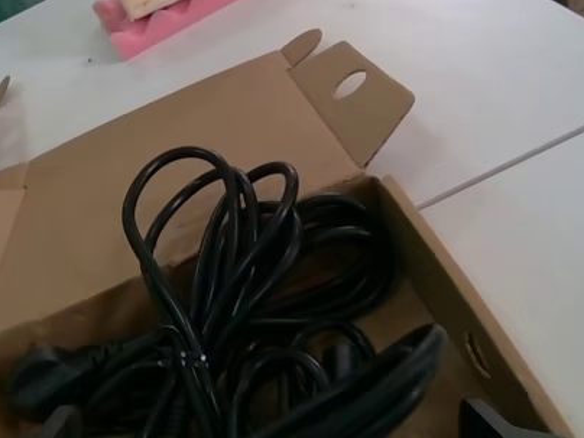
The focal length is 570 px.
Question: What depth does the camera see the spot at 295,243 at (inches)? Leave out the unit.
Answer: 10.3

Question: Any idea how far the spot at 233,298 is from the spot at 470,356 (inches)? Leave out the unit.
Answer: 4.2

Question: Say the depth of the spot at 233,298. (Unit: inches) Leave out the unit.
Answer: 10.3

Question: Tell me how far into the scene the spot at 5,42 sits, measured from the camera. (Unit: inches) Leave out the unit.
Answer: 26.4

Question: What is the distance between the camera and the spot at 470,356 (inches)? Leave out the unit.
Answer: 9.8

Question: So how far away from us is the spot at 505,375 in this picture (inches)? Leave out the unit.
Answer: 8.4

